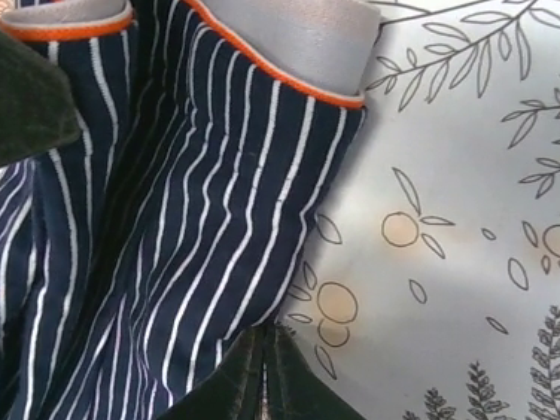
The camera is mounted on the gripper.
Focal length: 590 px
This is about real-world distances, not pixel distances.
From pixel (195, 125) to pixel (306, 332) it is 5.8 centimeters.
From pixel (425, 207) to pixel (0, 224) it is 11.7 centimeters.
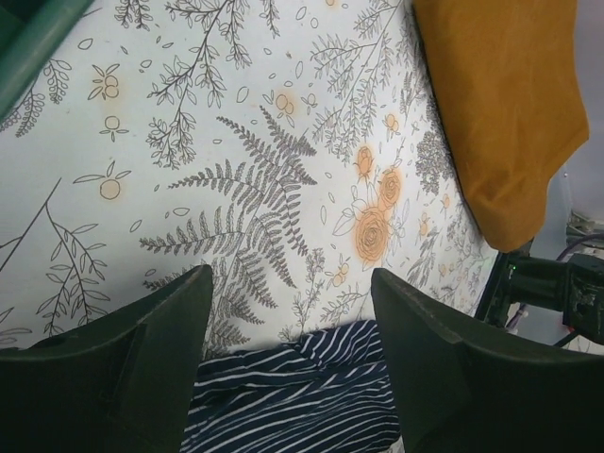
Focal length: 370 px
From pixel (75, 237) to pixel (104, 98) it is 5.8 centimeters.
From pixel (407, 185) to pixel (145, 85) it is 21.9 centimeters.
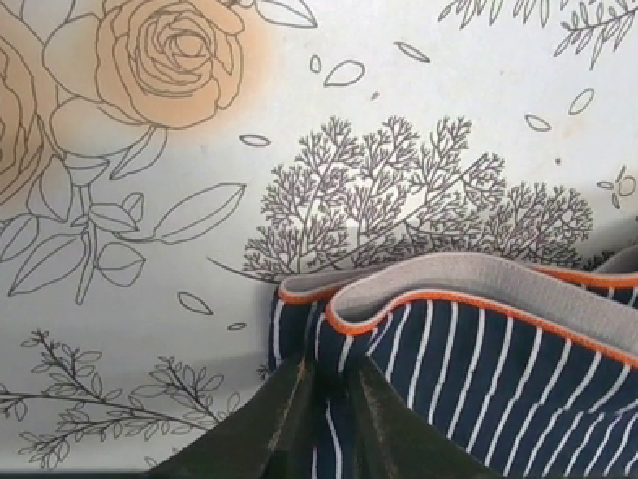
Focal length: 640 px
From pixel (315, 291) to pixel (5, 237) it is 6.2 centimeters.
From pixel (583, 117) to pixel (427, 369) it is 7.0 centimeters.
